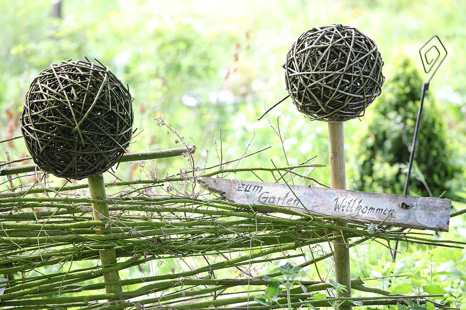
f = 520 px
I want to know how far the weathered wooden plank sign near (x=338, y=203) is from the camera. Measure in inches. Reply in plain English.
From the lens, the weathered wooden plank sign near (x=338, y=203) is about 52.3 inches away.
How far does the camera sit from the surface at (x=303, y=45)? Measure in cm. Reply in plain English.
Looking through the camera, the surface at (x=303, y=45) is about 129.3 centimeters away.
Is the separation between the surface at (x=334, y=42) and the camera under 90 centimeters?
no
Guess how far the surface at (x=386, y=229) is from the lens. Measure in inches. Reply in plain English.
The z-distance from the camera to the surface at (x=386, y=229) is 51.5 inches.
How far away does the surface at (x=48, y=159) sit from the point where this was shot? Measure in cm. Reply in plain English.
In camera coordinates, the surface at (x=48, y=159) has a depth of 119.4 centimeters.
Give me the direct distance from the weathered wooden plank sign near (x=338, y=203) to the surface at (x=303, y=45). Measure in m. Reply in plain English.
As the crow flies, the weathered wooden plank sign near (x=338, y=203) to the surface at (x=303, y=45) is 0.408 meters.
